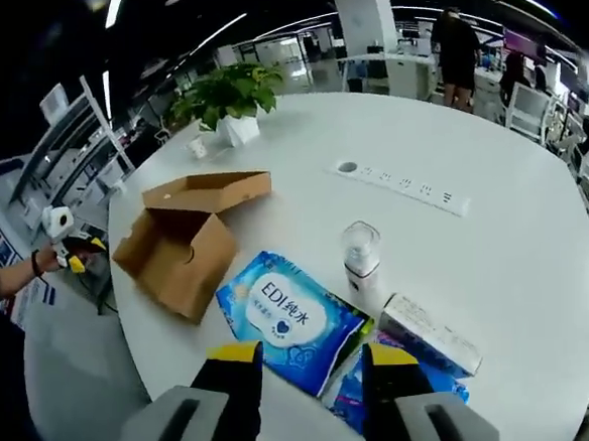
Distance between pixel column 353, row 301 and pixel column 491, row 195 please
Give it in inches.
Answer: 13.8
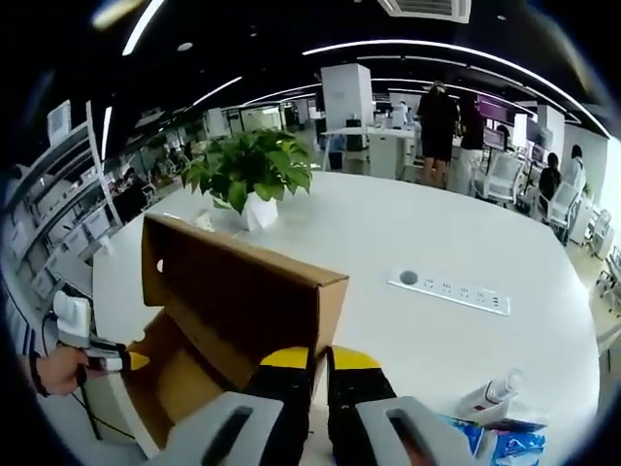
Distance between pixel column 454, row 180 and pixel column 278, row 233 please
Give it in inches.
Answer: 103.6
